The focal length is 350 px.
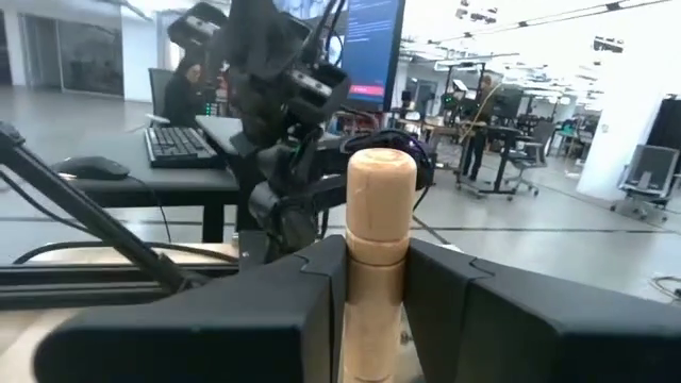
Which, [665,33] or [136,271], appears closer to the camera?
[136,271]

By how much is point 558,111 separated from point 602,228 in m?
1.981

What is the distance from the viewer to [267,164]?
45.2 cm

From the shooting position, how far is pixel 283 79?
0.335 metres

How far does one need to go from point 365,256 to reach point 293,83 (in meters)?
0.283

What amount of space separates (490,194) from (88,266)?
5265 mm

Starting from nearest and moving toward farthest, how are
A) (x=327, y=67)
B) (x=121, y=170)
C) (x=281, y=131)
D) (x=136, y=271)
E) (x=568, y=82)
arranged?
(x=327, y=67) → (x=281, y=131) → (x=136, y=271) → (x=121, y=170) → (x=568, y=82)

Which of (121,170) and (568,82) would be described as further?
(568,82)

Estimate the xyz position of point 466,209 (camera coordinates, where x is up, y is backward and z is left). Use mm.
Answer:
(-205, -4325, -1578)

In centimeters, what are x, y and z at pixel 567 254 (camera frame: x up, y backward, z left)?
(-60.6, -333.5, -221.3)

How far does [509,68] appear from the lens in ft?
16.896

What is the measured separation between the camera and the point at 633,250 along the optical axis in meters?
3.706

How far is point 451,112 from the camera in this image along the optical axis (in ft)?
17.410

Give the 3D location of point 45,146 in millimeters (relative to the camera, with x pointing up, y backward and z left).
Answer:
(439, -3223, 2797)

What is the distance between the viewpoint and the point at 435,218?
3836 millimetres

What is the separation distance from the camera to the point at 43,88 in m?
4.419

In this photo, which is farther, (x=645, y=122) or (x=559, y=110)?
(x=559, y=110)

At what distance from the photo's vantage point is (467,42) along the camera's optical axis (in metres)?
5.145

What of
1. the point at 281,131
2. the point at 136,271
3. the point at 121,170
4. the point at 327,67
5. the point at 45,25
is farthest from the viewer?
the point at 45,25

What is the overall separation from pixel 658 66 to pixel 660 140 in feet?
3.287

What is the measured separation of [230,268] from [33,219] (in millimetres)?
2539

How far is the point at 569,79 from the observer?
5.109 metres

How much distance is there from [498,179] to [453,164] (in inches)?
31.11
